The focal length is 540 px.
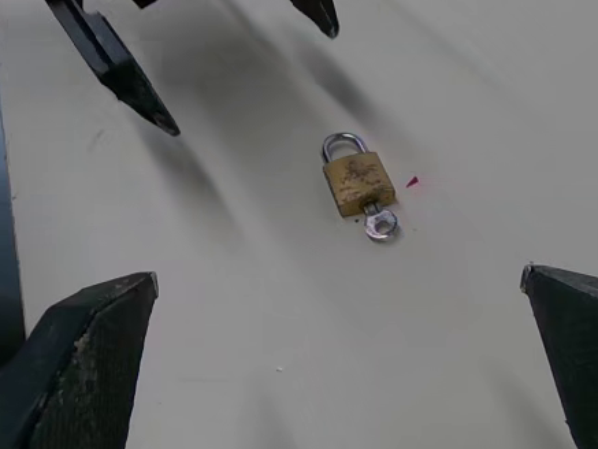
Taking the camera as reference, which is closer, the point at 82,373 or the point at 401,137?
the point at 82,373

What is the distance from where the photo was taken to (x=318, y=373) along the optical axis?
182mm

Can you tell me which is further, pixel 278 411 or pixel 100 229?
pixel 100 229

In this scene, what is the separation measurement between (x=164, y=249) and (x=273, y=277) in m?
0.048

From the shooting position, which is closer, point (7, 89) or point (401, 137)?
point (401, 137)

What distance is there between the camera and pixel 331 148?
9.67 inches

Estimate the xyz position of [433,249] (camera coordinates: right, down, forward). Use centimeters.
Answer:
(5.1, 1.0, 20.8)

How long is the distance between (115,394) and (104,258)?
153mm

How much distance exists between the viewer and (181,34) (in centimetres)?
31.5

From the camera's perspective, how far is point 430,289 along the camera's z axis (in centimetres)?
19.7

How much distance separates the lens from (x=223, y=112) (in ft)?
0.881

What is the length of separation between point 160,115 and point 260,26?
0.391ft

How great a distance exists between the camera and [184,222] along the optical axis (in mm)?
229

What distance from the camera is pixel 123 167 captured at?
0.253m

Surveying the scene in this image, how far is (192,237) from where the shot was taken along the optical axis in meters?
0.223

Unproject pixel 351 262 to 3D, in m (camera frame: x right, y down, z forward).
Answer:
(0.020, 0.015, 0.208)

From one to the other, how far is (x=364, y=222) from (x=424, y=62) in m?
0.106

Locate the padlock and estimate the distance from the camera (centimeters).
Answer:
(356, 180), 22.0 centimeters
